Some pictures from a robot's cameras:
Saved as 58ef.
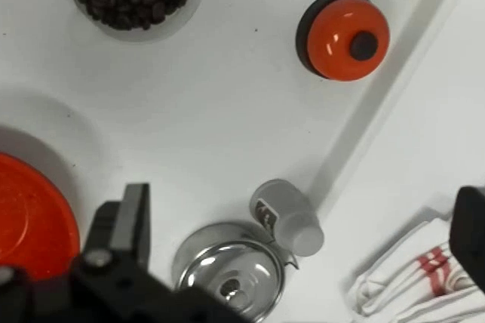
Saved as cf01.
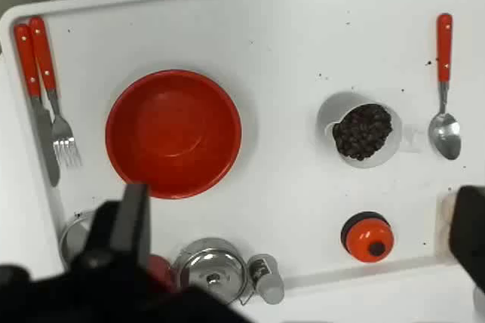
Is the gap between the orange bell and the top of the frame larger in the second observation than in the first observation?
yes
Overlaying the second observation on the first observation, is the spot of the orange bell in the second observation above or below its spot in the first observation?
below
